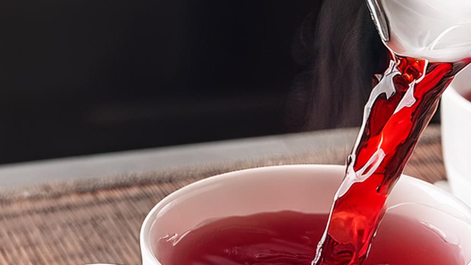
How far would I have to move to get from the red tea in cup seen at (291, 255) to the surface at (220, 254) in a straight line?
0.021 meters

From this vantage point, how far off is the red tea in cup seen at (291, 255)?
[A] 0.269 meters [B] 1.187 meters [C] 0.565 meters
C

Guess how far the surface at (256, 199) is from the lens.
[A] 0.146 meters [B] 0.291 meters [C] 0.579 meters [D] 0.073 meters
C

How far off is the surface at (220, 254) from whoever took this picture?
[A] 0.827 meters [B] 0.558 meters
B

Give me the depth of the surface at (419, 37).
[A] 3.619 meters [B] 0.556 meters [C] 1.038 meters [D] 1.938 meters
B

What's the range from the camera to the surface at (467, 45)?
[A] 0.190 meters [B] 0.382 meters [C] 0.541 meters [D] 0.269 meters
C

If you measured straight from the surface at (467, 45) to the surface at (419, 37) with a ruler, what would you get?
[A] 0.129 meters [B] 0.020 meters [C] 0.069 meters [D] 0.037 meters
B

